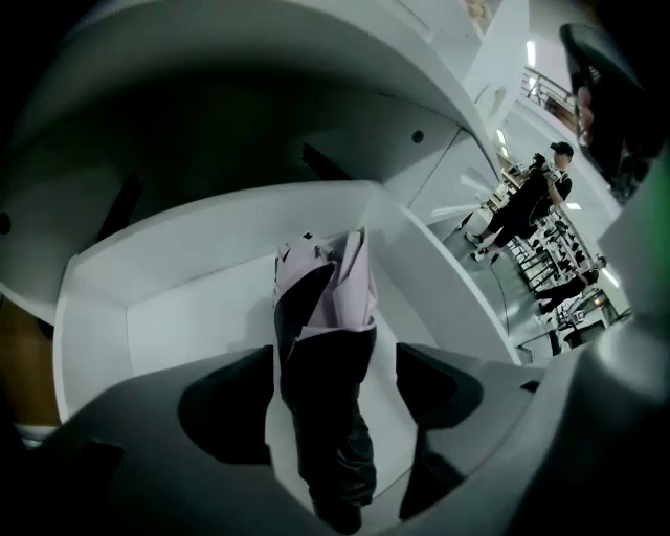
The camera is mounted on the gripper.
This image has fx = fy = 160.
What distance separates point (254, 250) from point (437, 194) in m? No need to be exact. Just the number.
0.25
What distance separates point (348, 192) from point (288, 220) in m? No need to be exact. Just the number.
0.07
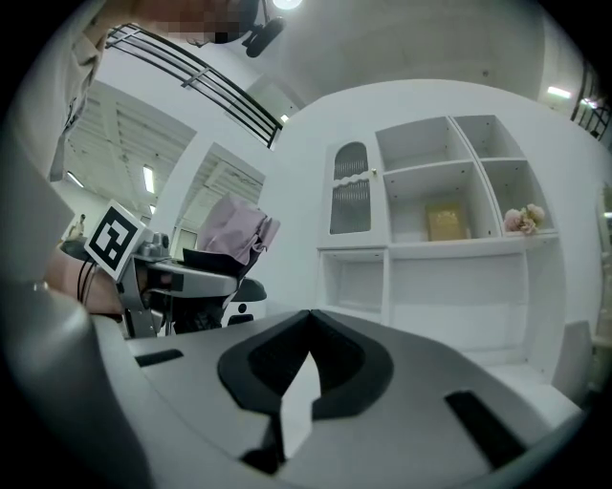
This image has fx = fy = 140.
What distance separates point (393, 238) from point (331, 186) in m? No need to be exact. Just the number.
0.40
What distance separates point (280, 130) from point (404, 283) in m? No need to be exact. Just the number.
2.96
